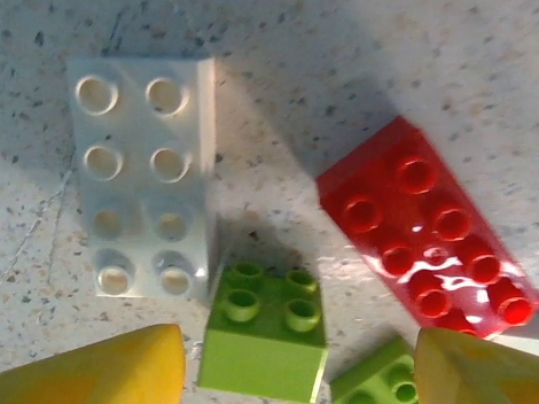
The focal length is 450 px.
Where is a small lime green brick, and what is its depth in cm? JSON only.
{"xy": [266, 331], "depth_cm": 11.3}
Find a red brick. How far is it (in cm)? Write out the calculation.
Position in the image: (430, 239)
Edge pixels: (357, 148), (493, 333)
Apparent size = sqrt((493 - 357)^2 + (333 - 148)^2) = 230 px
Physical size: about 6.3 cm
Distance from the camera = focal length * physical size / apparent size = 450 * 6.3 / 230 = 12.3 cm
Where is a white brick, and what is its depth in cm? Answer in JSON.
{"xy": [143, 181], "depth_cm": 11.0}
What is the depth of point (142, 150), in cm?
10.8
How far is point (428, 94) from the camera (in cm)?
12.3
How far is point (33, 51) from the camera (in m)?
0.120
